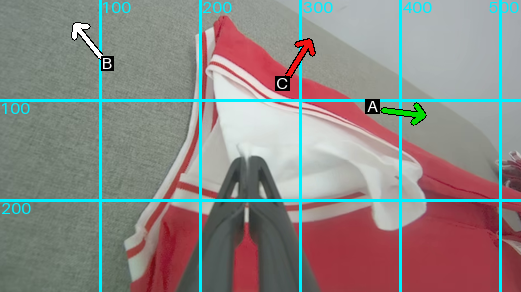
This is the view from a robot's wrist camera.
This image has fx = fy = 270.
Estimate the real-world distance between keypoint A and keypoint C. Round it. approximately 8 in
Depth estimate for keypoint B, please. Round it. approximately 7 in
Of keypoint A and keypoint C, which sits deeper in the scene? keypoint A
